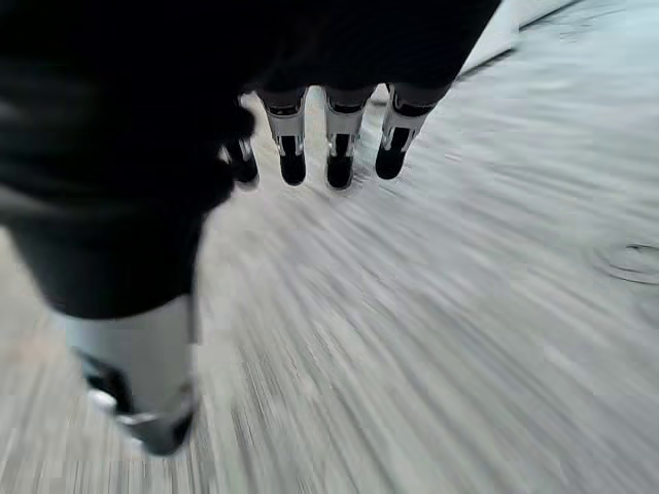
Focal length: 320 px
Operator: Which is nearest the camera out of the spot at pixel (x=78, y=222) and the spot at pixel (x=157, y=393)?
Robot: The spot at pixel (x=78, y=222)
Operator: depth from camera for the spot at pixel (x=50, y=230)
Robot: Approximately 0.065 m
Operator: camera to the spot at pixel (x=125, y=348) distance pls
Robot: Approximately 0.155 m
